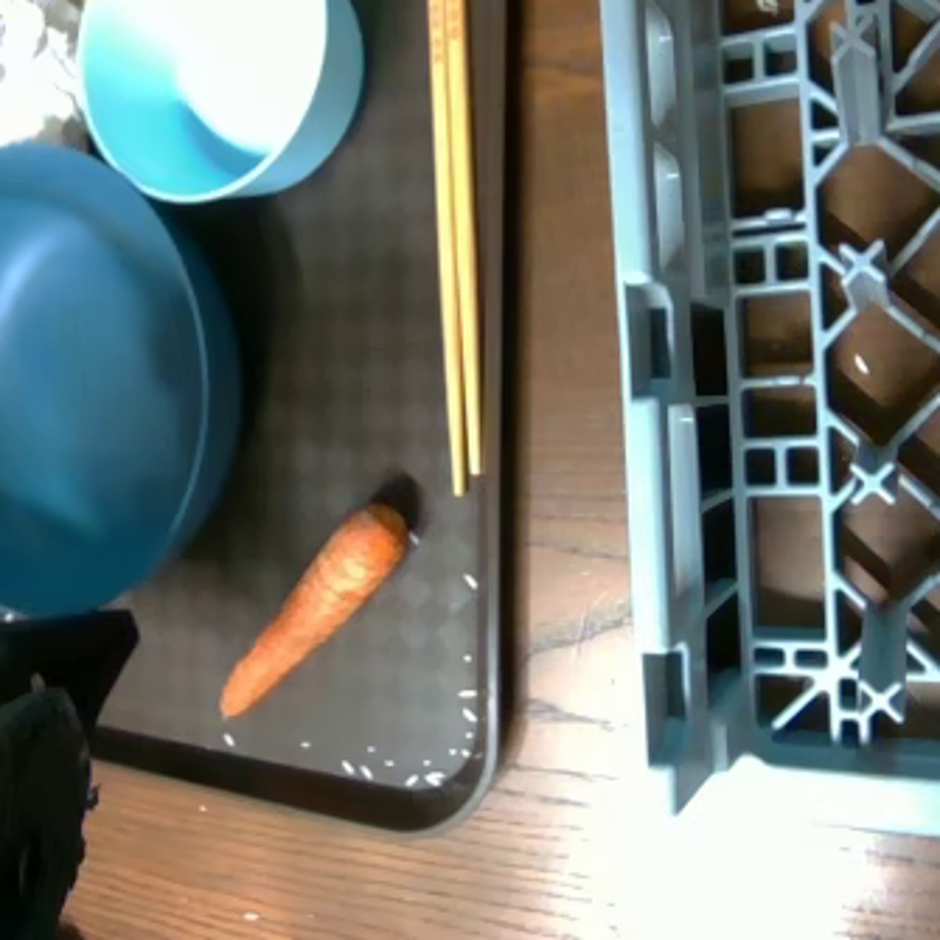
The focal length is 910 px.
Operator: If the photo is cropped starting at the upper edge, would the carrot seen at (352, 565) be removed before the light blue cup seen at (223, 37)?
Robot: no
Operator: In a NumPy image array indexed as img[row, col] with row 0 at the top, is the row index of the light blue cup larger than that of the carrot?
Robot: no
